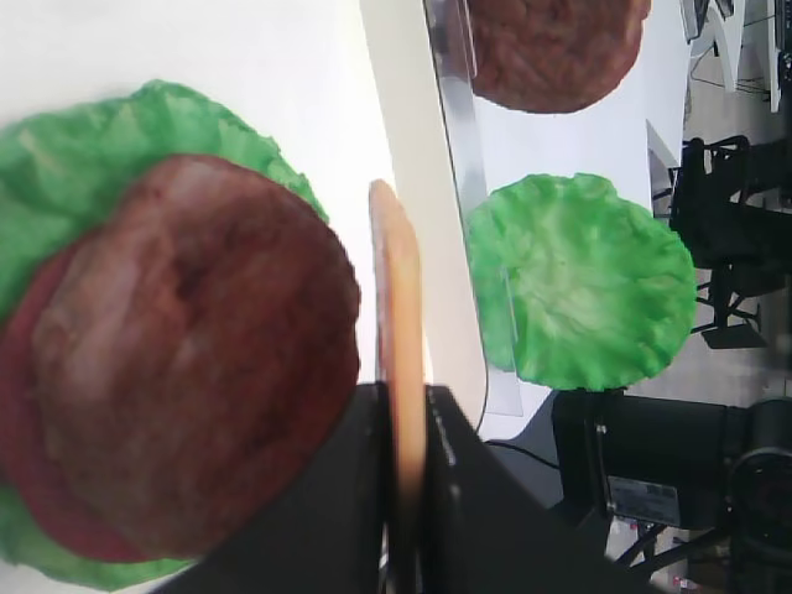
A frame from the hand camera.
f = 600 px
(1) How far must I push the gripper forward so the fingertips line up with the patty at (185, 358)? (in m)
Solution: 0.008m.
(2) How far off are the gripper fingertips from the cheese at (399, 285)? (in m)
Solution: 0.037m.
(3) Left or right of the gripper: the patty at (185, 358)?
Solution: Left.
